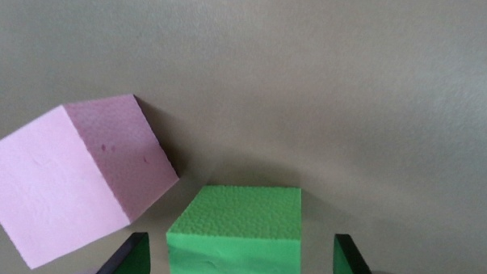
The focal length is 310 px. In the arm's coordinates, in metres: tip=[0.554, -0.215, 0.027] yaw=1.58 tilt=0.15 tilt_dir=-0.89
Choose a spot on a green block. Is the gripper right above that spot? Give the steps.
Green block: pixel (234, 255)
Going straight down, the gripper lands at: (241, 251)
Gap right in the picture ≈ 0.002 m
Gap up in the picture ≈ 0.014 m
Picture right, in the arm's axes = (cos(yaw), sin(yaw)) = (cos(1.58), sin(1.58)) = (-0.009, 1.000)
Picture up, in the arm's axes = (-sin(yaw), cos(yaw)) = (-1.000, -0.009)
Move = gap right × picture right + gap up × picture up = 0.002 × (-0.009, 1.000) + 0.014 × (-1.000, -0.009) = (-0.014, 0.002) m
New position = tip + move = (0.554, -0.215) + (-0.014, 0.002) = (0.540, -0.213) m
Distance to move = √((-0.014)² + 0.002²) = 0.014 m
Lined up (within 0.02 m)? 0.014 < 0.02, so yes
